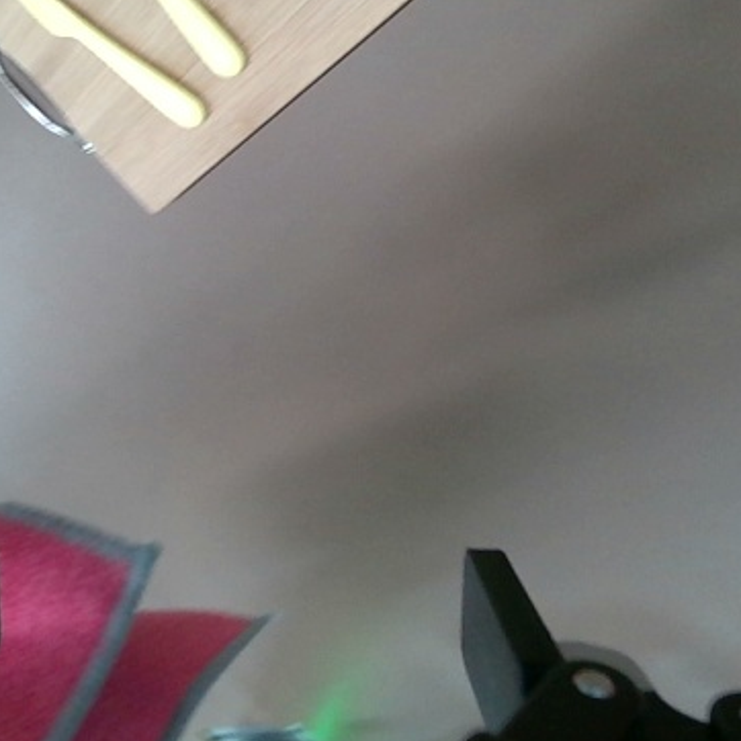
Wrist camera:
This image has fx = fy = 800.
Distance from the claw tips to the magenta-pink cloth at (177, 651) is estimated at 15 centimetres.
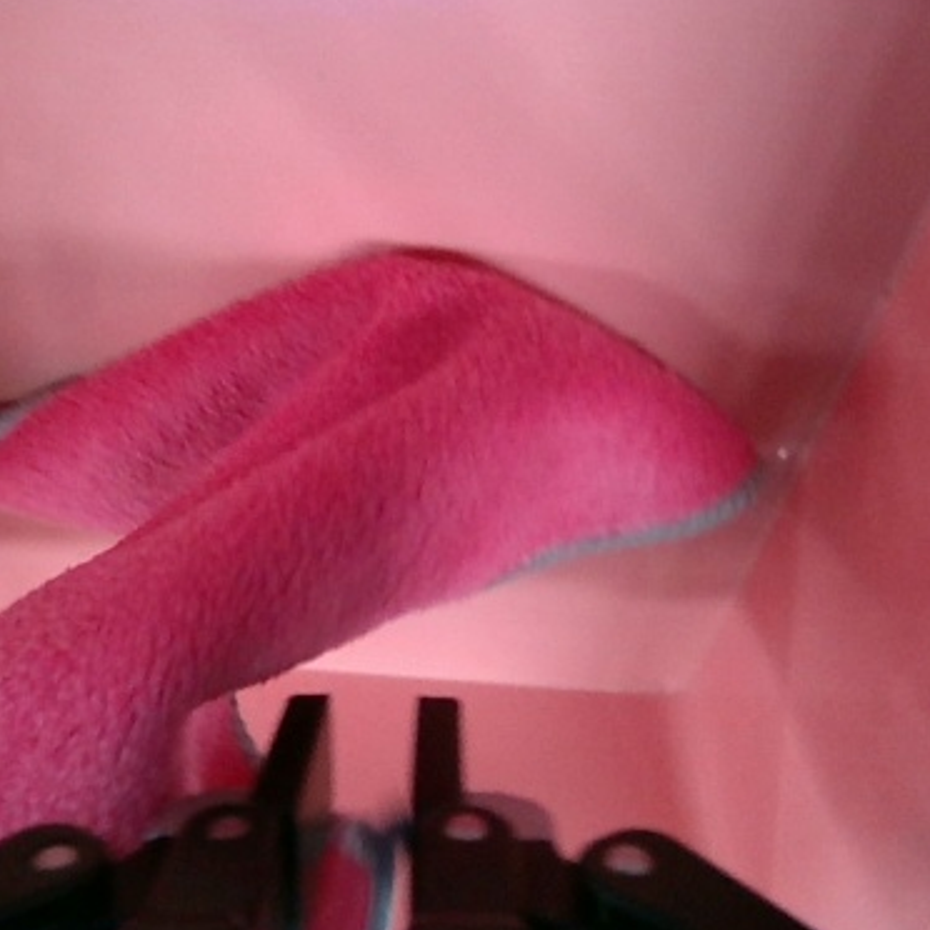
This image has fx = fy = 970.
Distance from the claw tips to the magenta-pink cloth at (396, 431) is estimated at 6 centimetres.
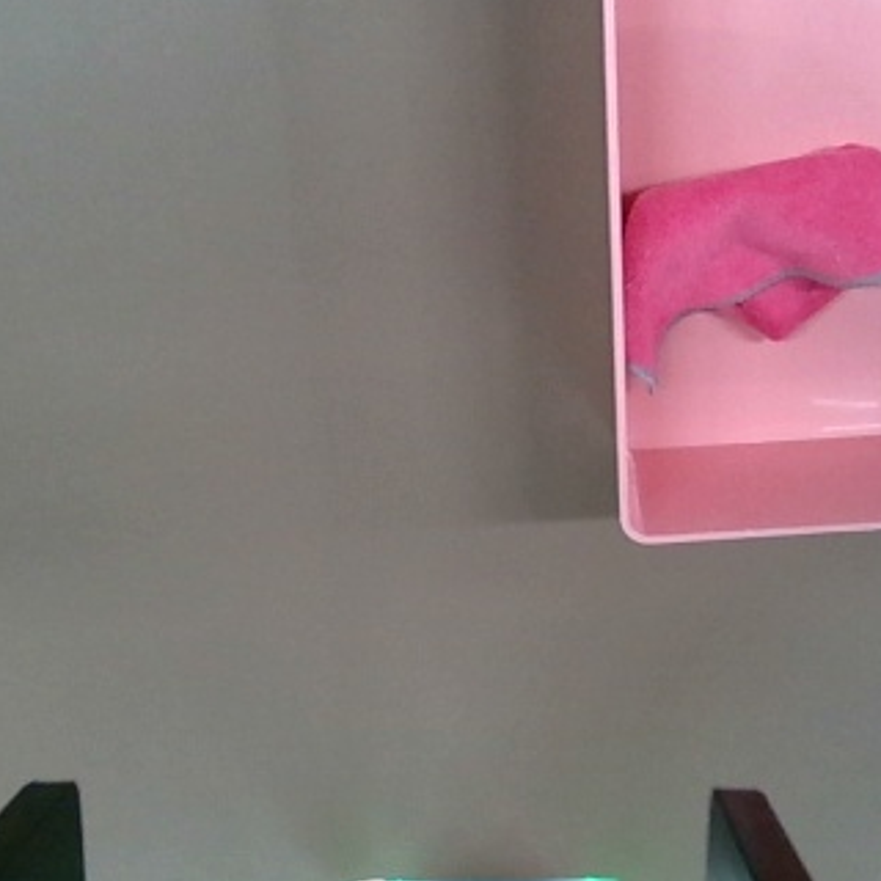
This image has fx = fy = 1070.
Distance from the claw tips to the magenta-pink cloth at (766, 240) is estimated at 42 centimetres.
